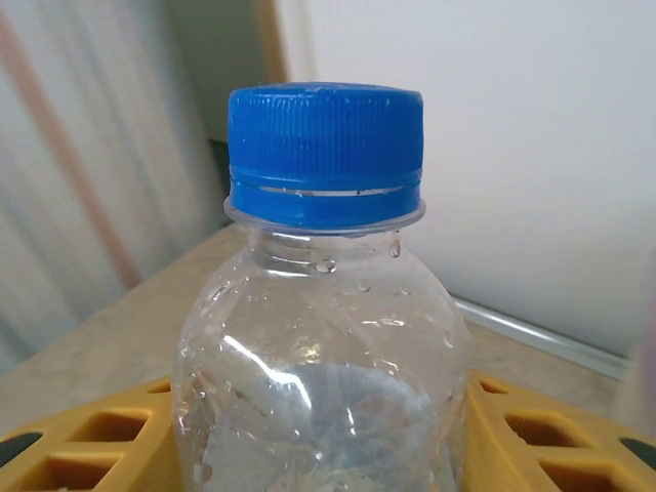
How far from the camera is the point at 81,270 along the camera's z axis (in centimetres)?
78.8

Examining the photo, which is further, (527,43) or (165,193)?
(165,193)

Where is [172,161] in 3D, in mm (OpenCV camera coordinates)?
(-332, -178, 874)

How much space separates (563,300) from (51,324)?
0.91 meters

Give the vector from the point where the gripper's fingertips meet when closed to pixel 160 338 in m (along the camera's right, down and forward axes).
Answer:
(-0.284, 0.130, 0.597)

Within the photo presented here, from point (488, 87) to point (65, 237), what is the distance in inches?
29.89

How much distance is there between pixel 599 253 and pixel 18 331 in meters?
0.96

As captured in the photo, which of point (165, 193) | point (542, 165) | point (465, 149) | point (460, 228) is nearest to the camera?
point (542, 165)

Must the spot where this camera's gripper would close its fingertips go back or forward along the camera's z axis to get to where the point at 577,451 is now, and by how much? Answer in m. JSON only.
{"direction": "back", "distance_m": 0.034}

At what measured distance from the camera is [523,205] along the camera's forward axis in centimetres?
58.1

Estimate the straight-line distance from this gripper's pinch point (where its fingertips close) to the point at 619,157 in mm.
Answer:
532

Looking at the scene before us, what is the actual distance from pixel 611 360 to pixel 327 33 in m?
0.64

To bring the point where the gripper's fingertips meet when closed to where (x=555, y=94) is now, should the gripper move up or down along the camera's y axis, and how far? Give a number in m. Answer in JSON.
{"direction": "up", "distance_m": 0.213}

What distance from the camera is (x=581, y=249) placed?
56.1cm

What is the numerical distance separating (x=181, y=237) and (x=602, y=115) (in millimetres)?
830

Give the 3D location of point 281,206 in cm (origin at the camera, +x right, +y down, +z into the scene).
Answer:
(-0.7, -0.6, 6.3)

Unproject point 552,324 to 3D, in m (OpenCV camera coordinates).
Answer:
(0.371, 0.132, 0.654)

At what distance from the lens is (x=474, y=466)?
7.4 cm

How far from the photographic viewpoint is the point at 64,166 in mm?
713

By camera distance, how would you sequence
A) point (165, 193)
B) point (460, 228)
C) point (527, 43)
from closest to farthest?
point (527, 43) → point (460, 228) → point (165, 193)

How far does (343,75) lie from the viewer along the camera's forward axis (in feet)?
2.17

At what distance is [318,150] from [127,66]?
83.7 centimetres

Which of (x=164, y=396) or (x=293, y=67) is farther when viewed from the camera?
(x=293, y=67)

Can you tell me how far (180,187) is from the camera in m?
0.91

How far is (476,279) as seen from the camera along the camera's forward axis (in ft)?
2.33

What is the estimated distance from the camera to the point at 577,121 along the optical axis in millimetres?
482
